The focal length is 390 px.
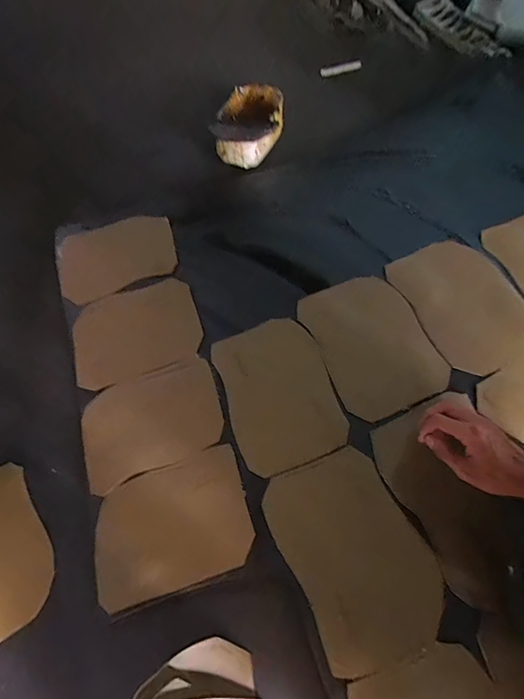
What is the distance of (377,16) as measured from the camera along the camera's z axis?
1.176 meters

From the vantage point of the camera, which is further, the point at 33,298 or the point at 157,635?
the point at 33,298

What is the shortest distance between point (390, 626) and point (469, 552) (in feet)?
0.450

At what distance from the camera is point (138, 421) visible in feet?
2.155

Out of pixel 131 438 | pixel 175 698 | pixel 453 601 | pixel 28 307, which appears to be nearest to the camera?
pixel 175 698

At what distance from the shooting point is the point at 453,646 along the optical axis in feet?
1.540

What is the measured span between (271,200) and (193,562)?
0.849 metres

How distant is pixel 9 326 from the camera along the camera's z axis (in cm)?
85.6

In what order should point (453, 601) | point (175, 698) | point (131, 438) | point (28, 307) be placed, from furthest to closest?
point (28, 307) → point (131, 438) → point (453, 601) → point (175, 698)

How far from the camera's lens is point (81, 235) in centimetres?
80.2

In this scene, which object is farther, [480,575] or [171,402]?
[171,402]

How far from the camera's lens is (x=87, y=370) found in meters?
0.674

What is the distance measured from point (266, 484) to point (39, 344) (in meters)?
0.619

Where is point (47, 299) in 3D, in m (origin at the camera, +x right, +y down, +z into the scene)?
(-0.489, -0.115, 0.901)

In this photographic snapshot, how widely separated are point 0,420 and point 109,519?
1.340ft

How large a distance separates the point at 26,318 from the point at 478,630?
3.152 feet

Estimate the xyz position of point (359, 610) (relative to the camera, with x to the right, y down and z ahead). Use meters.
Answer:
(0.121, 0.322, 0.487)

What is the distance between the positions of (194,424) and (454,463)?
0.403 m

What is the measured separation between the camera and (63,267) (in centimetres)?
81.2

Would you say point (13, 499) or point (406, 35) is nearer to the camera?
point (13, 499)

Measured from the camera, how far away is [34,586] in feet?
1.970

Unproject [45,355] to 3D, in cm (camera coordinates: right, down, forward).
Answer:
(-47.6, 1.2, 86.8)

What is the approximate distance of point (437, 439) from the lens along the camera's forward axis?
53.0 centimetres
